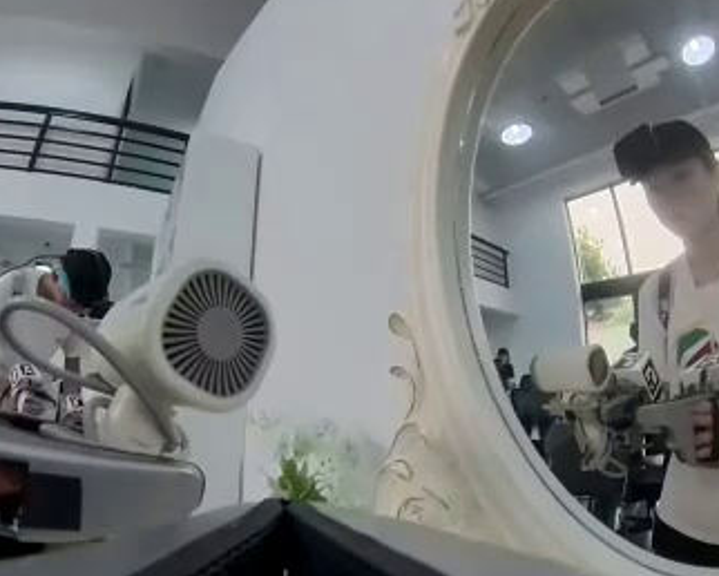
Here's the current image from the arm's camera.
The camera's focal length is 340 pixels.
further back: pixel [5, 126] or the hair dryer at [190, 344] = Pixel [5, 126].
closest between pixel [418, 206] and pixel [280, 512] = Pixel [280, 512].
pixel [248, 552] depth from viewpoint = 0.067 m.
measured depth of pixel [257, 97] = 1.303 m.
